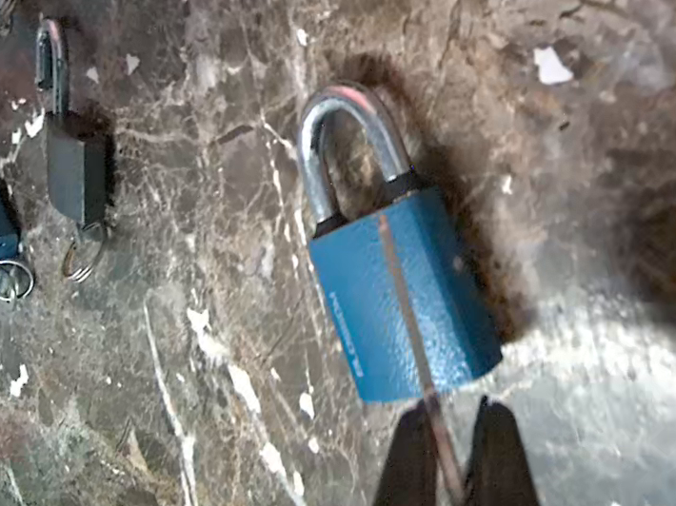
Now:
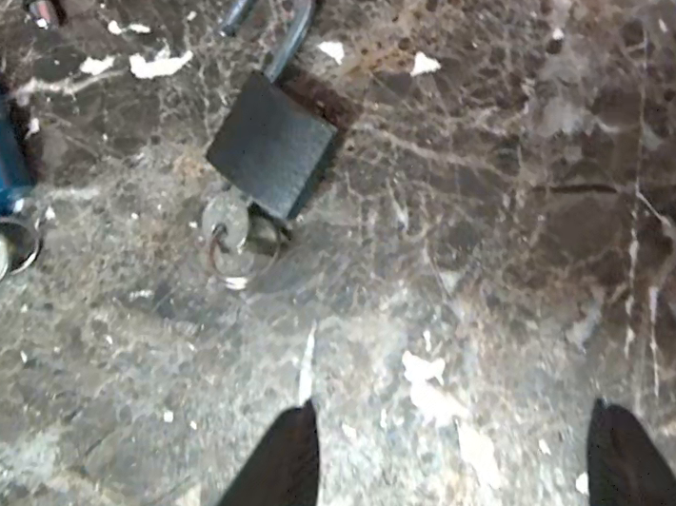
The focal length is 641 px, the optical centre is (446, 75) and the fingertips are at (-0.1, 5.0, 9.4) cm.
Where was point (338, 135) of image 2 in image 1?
[103, 144]
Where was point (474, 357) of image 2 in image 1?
[219, 303]
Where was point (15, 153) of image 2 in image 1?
[0, 213]
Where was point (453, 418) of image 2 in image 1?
[223, 358]
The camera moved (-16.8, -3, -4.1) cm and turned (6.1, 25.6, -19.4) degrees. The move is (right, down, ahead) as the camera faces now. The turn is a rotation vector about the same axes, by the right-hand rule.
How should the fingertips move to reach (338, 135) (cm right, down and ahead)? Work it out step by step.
In image 1: (103, 144)
Lens distortion: small
Without the rotation = (103, 144) rotated by (-6.1, -25.6, 19.4) degrees = (-451, 21)
Parallax in x = -451 − 338 = -789 px
Pixels from centre = -451 − 446 = -897 px
Depth = (focal length × move right − pixels from centre × move ahead) / parallax = (641 × (-16.8) − (-897) × (-4.1)) / (-789) = (-10768.8 − 3677.7) / (-789) = -14446.5 / (-789) = 18.3 cm
Right of the camera = (x − centre x) × depth / focal length = (338 − 446) × 18.3 / 641 = -3.1 cm
Down from the camera = (y − centre y) × depth / focal length = (135 − 75) × 18.3 / 641 = 1.7 cm
Offset = (right, down, depth) − fingertips = (-3.1, 1.7, 18.3) − (-0.1, 5.0, 9.4) = (-3.0, -3.3, 8.9) cm
Between the fingers? no
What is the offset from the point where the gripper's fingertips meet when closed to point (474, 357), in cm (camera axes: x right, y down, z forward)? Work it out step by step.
In image 1: (219, 303)
Lens distortion: small
Without the rotation = (219, 303) rotated by (-6.1, -25.6, 19.4) degrees = (-338, 297)
Parallax in x = -338 − 474 = -812 px
Pixels from centre = -338 − 446 = -784 px
Depth = (focal length × move right − pixels from centre × move ahead) / parallax = (641 × (-16.8) − (-784) × (-4.1)) / (-812) = (-10768.8 − 3214.4) / (-812) = -13983.2 / (-812) = 17.2 cm
Right of the camera ≈ 0.7 cm
Down from the camera ≈ 7.1 cm
Offset = (right, down, depth) − fingertips = (0.7, 7.1, 17.2) − (-0.1, 5.0, 9.4) = (0.8, 2.1, 7.8) cm
Between the fingers? no
